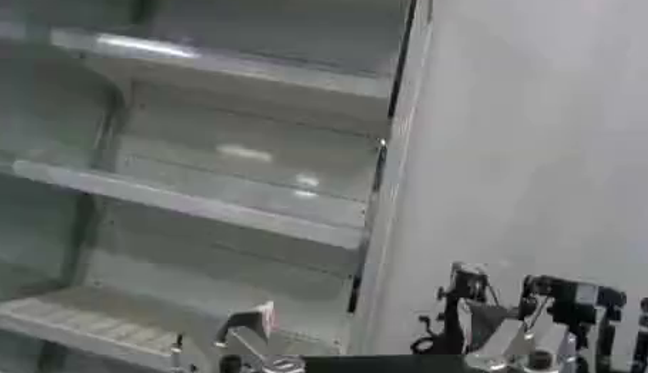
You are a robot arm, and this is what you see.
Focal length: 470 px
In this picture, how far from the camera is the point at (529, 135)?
The point at (529, 135) sits about 1.51 m away.
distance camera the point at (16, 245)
That's 1.31 m.
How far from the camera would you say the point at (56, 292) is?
Close to 1.44 m.
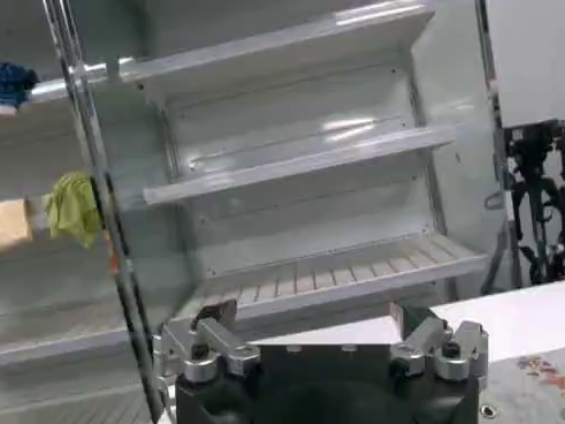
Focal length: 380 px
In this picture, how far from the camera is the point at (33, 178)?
The point at (33, 178) sits about 1.43 m away.
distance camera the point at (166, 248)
That's 1.21 m.
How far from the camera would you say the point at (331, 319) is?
Close to 1.42 m.
